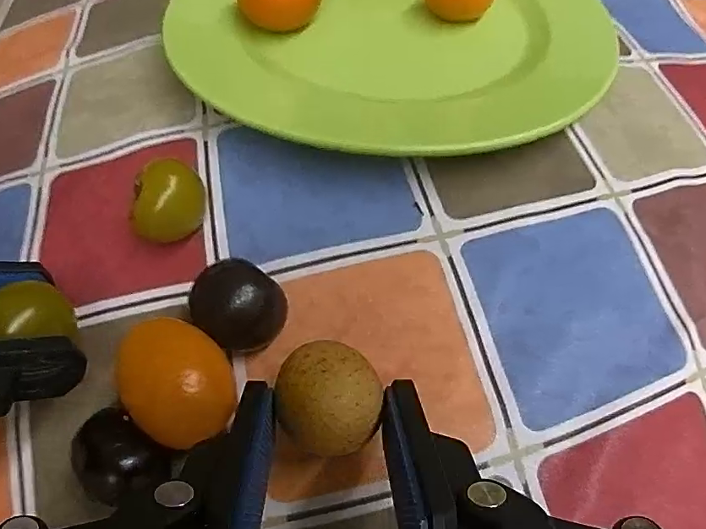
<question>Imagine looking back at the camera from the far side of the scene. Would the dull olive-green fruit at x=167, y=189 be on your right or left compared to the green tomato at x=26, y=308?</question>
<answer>left</answer>
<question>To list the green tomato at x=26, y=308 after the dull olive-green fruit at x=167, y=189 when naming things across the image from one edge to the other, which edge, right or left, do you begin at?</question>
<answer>right</answer>
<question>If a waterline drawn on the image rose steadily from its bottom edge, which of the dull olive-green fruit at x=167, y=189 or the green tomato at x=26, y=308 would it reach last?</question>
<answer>the dull olive-green fruit</answer>
